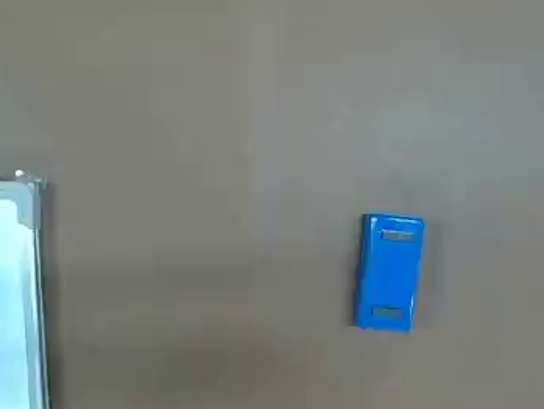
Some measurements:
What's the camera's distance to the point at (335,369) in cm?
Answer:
59.4cm
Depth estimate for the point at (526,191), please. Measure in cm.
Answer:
58.0cm
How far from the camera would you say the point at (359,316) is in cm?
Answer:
56.0cm
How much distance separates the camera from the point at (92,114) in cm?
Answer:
60.3cm
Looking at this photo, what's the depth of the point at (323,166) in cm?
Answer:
59.1cm
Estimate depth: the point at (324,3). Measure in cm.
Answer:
58.8cm
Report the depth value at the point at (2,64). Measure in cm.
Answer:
60.7cm
